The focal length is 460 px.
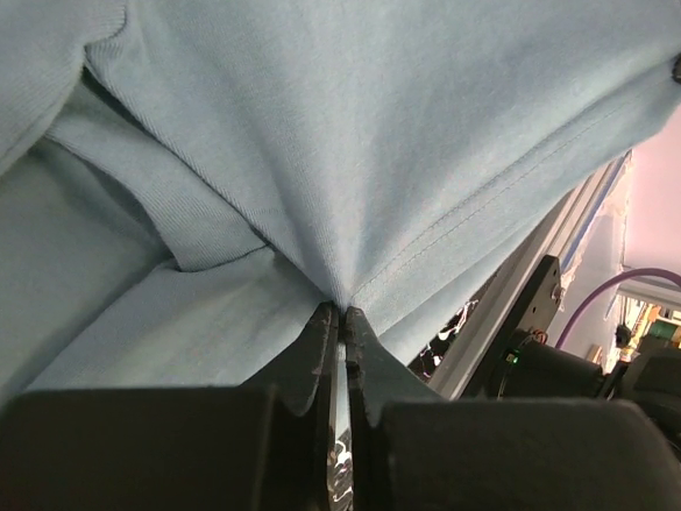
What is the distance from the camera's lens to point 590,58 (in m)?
0.184

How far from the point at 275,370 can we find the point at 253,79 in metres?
0.078

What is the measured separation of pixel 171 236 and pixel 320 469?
0.080 metres

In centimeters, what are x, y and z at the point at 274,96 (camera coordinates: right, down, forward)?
(-1.8, -4.4, 12.5)

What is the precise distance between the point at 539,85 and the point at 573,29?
0.032 meters

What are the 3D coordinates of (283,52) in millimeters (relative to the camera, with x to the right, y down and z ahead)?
(-15, -55, 123)

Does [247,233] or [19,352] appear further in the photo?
[247,233]

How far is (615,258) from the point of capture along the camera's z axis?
1.802 ft

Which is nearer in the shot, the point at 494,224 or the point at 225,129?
the point at 225,129

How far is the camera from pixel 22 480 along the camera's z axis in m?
0.030

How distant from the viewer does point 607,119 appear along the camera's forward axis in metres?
0.193

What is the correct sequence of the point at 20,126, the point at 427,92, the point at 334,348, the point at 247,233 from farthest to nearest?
the point at 427,92
the point at 247,233
the point at 334,348
the point at 20,126

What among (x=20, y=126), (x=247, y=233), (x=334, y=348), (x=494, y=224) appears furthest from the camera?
(x=494, y=224)

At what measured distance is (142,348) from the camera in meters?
0.114

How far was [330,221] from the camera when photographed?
5.29 inches

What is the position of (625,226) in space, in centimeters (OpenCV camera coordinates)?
(36.3, -3.7, 56.6)

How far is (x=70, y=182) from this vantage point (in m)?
0.101

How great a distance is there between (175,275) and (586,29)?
0.190 meters

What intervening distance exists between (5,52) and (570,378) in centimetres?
33.2

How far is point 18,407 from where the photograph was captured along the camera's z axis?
3.4cm

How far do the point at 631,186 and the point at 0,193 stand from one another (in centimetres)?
58.8

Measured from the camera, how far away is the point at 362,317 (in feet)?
0.428

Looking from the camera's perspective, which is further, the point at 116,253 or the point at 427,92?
the point at 427,92
